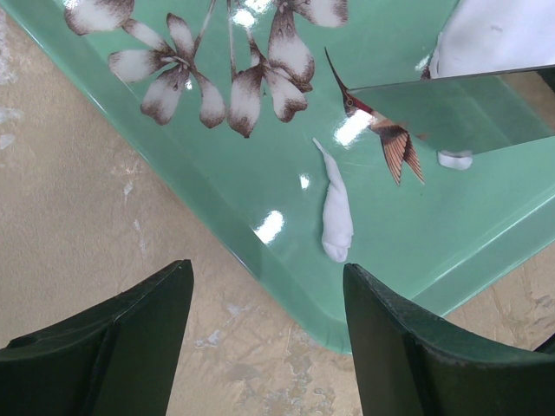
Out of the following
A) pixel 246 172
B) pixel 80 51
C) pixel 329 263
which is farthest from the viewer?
pixel 329 263

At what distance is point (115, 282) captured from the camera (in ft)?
0.637

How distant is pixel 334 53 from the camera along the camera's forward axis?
166 millimetres

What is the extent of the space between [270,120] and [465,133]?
0.092 metres

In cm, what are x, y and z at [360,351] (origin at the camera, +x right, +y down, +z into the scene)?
(2.6, 4.5, 11.6)

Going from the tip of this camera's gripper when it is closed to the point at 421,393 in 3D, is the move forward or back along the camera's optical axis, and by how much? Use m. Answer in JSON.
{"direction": "back", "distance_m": 0.084}

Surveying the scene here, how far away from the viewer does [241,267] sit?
203mm

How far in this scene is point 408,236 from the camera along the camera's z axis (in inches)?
8.21

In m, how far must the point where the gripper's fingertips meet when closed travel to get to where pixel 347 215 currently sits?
0.063

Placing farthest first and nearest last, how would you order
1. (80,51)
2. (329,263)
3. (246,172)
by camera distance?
(329,263), (246,172), (80,51)

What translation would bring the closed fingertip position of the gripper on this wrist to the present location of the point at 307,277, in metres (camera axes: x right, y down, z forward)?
(0.021, 0.014, 0.061)

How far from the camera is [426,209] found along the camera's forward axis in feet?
0.668

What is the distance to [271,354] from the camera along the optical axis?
228 mm

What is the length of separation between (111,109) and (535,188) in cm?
22.7

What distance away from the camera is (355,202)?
19.5 centimetres

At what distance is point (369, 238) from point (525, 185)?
96 mm

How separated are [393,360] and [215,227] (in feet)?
0.384

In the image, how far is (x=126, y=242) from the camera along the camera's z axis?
0.615ft

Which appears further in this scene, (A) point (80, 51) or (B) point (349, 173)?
(B) point (349, 173)

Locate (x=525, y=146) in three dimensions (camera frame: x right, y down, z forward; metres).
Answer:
(0.136, -0.033, 0.199)

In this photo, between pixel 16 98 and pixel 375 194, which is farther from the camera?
pixel 375 194

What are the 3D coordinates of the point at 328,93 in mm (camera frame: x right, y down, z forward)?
(24, -53, 172)

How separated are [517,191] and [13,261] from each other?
0.270 m

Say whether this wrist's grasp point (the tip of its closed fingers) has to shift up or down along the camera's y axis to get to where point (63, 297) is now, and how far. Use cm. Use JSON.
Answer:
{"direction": "down", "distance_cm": 2.1}

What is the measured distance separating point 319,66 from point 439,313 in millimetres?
154

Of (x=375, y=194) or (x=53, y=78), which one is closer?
(x=53, y=78)

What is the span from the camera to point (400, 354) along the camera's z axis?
0.248 feet
